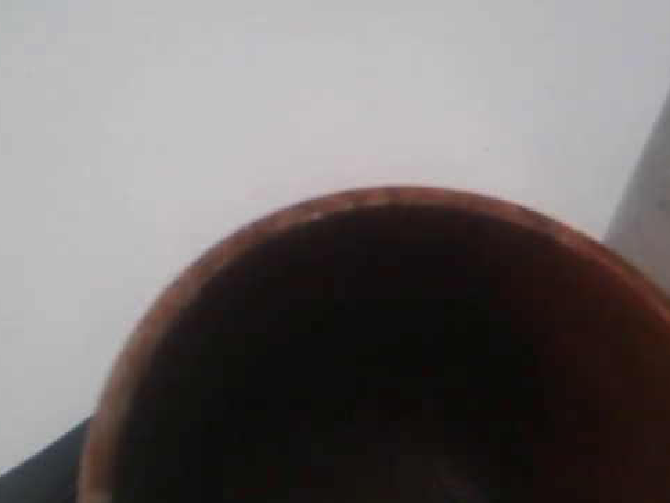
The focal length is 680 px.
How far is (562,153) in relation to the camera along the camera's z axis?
227 millimetres

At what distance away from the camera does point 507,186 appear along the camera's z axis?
0.210 m

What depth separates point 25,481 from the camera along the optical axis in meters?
0.077

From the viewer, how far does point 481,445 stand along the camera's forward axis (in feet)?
0.408

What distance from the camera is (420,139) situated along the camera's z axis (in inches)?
8.67

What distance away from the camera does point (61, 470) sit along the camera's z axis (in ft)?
0.261

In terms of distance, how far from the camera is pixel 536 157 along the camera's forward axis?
0.732 ft
